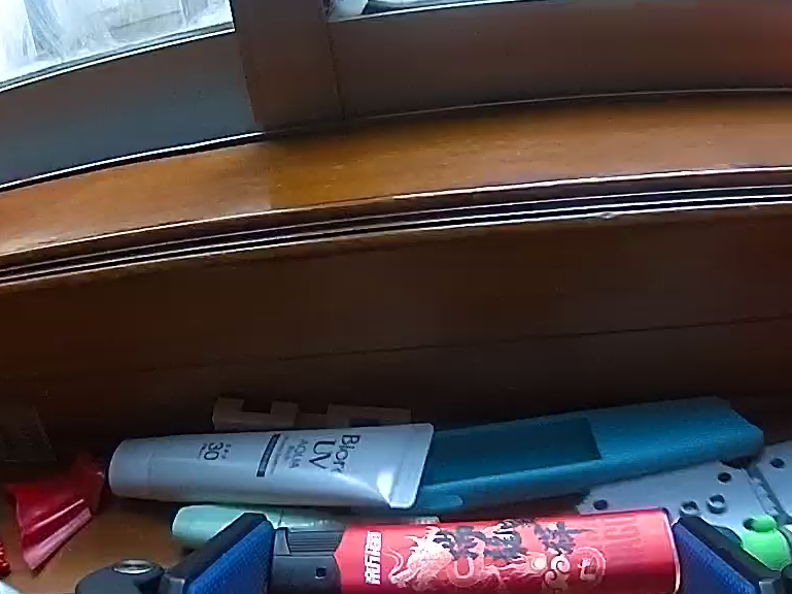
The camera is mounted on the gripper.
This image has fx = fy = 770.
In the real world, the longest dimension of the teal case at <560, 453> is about 122 millimetres.
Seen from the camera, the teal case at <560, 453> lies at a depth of 269 millimetres.
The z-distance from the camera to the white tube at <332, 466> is 259 millimetres.
